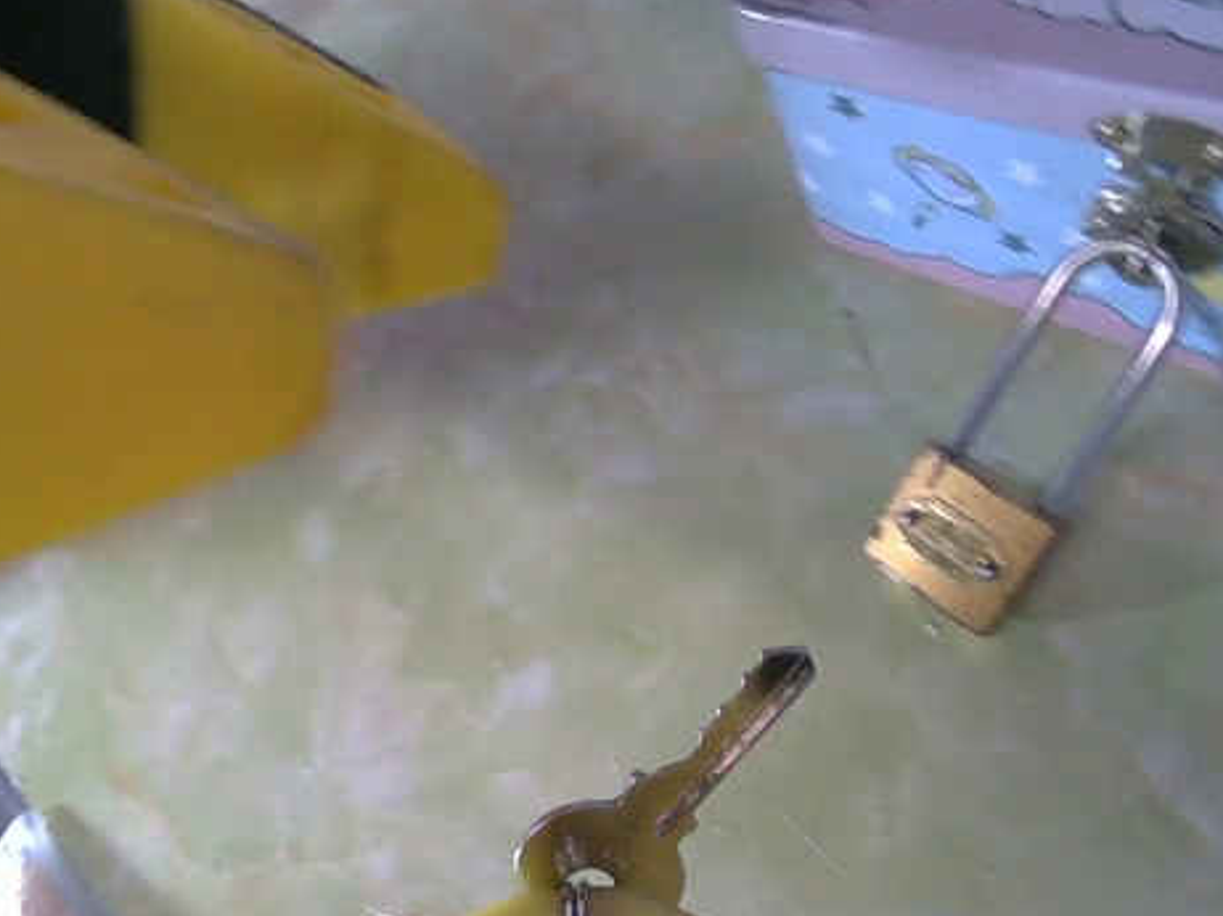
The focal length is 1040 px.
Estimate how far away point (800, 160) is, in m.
0.225
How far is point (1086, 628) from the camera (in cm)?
19.5
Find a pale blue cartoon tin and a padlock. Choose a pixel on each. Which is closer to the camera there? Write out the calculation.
Pale blue cartoon tin: at (941, 48), depth: about 16.6 cm
Padlock: at (959, 538), depth: about 19.3 cm
Depths: 16.6 < 19.3
Closer: pale blue cartoon tin
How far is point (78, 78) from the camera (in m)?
0.146
